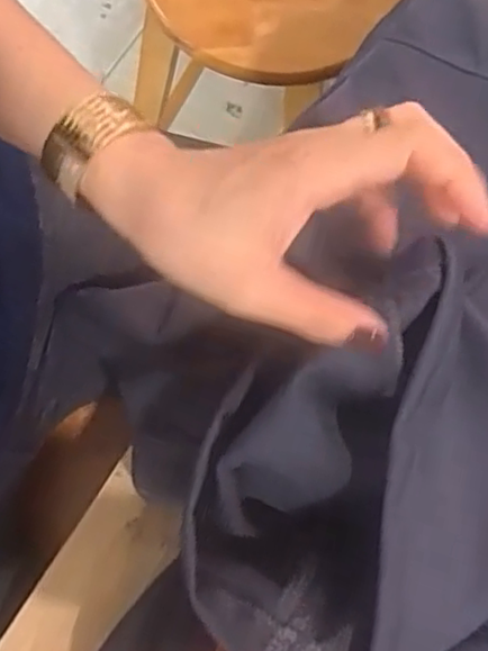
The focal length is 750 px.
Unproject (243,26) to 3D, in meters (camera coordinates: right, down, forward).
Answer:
(0.000, -0.283, 0.673)

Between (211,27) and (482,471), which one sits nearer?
(482,471)

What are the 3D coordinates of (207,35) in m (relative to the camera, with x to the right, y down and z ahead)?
(-0.034, -0.273, 0.671)

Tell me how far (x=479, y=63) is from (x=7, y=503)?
38.3cm

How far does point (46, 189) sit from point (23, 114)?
125mm

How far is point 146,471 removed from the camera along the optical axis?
42.8 centimetres

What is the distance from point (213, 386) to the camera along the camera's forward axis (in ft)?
1.260

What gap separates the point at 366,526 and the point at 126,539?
172 mm

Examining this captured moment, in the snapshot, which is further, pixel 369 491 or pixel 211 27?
pixel 211 27

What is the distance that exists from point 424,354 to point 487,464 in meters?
0.056

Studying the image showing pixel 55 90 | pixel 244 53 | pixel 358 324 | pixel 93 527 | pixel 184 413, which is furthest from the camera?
pixel 244 53

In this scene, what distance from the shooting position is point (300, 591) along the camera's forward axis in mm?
312

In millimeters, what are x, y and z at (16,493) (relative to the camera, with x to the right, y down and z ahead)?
(-140, 99, 478)

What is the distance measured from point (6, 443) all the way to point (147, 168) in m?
0.234

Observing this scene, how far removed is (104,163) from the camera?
301 mm

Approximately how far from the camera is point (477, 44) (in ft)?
1.362

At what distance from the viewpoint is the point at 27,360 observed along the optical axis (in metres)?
0.451

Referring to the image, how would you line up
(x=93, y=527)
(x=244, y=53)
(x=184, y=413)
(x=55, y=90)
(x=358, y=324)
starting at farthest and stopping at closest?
(x=244, y=53) > (x=93, y=527) > (x=184, y=413) > (x=55, y=90) > (x=358, y=324)

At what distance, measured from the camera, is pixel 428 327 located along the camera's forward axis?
31.7cm

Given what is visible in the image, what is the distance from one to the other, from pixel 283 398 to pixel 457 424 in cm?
7.5

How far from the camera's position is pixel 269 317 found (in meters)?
0.292

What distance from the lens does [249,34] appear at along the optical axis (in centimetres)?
67.1
